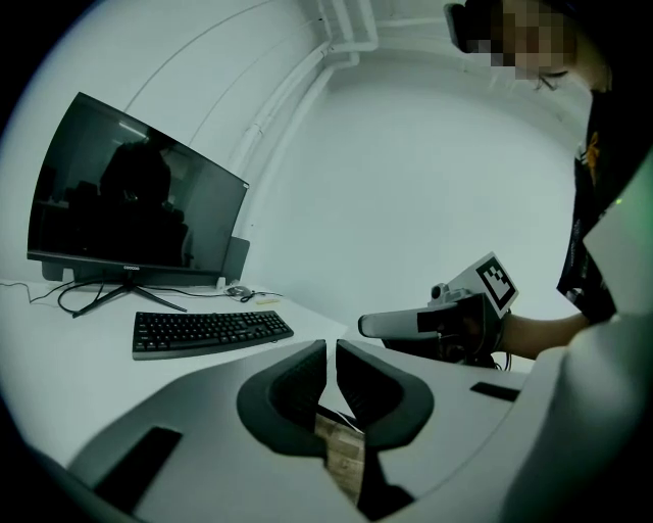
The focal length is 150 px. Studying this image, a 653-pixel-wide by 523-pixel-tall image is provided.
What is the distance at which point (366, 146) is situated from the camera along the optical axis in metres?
0.827

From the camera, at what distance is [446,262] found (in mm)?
672

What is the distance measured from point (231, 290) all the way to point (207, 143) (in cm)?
68.4

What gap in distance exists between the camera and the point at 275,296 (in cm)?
83.6

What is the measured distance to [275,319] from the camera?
1.676ft

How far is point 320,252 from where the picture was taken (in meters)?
0.857

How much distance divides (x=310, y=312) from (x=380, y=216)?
631 mm

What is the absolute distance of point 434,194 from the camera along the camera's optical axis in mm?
707

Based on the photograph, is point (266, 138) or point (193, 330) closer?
point (193, 330)

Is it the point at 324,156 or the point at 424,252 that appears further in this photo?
the point at 324,156

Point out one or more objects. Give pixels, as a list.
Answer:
- monitor (134, 208)

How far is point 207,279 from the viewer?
0.583m

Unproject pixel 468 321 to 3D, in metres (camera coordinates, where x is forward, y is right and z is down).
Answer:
(0.133, 0.158, 0.066)

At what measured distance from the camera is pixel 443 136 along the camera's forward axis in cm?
69.8

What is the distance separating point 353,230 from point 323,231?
16.7 cm

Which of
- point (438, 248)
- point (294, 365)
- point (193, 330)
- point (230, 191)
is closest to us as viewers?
point (294, 365)

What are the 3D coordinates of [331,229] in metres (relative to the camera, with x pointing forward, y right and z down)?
(0.850, 0.012, -0.189)

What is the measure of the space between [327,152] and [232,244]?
0.816 m
